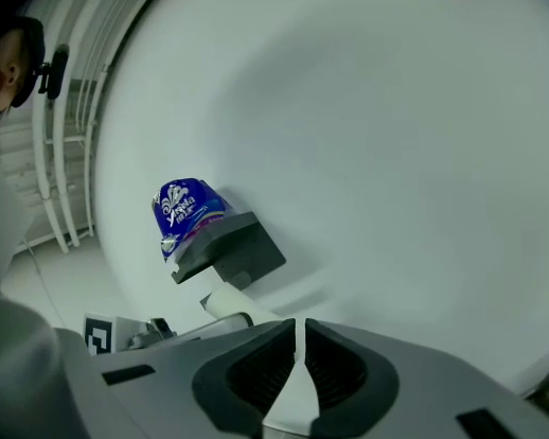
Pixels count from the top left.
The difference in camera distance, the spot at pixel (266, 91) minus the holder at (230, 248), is -85 mm.
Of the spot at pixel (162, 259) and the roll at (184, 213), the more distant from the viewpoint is the spot at pixel (162, 259).
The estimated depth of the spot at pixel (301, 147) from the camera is 201 mm.
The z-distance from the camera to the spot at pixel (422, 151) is 130 mm.
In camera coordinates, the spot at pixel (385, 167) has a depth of 155 mm.
